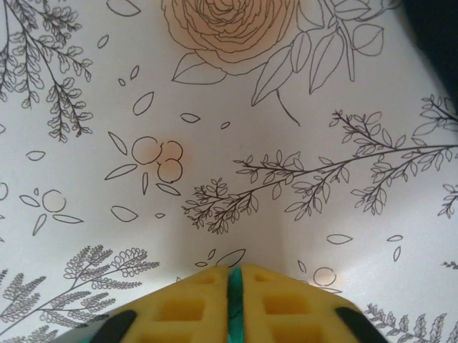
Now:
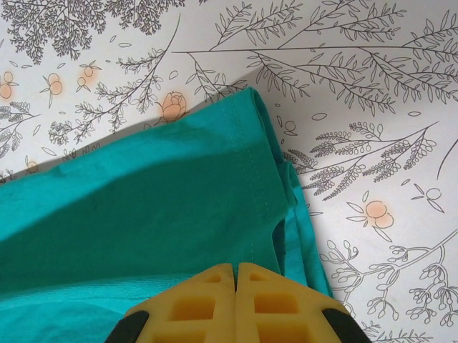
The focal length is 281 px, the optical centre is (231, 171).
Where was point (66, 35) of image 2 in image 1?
out of view
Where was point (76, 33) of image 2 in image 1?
out of view
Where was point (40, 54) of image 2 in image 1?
out of view
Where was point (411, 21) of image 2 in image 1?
out of view
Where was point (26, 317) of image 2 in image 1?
out of view
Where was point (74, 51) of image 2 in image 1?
out of view
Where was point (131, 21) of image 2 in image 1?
out of view
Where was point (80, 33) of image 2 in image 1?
out of view
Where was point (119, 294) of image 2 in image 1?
out of view
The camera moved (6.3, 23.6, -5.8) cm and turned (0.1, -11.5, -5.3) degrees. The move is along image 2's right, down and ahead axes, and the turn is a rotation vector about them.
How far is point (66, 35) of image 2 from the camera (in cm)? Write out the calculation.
In image 1: out of view, so can't triangulate
Depth ~ 18.7 cm
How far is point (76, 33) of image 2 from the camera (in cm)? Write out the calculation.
In image 1: out of view, so can't triangulate
Depth ~ 18.5 cm
